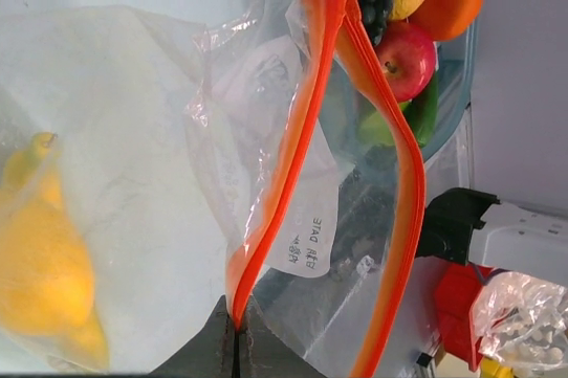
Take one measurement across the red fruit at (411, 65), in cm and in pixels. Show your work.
Real size ≈ 6.9 cm
Endpoints: (395, 22), (421, 90)
Size in pixels = √((421 - 395)² + (90 - 22)²) = 73 px
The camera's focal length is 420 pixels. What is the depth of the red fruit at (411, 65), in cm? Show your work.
Depth = focal length × real size / size in pixels = 420 × 6.9 / 73 = 39.7 cm
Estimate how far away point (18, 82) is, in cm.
24.4
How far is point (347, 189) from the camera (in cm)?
49.4
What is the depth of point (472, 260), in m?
0.465
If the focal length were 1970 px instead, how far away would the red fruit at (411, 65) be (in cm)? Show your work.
Depth = focal length × real size / size in pixels = 1970 × 6.9 / 73 = 186.2 cm
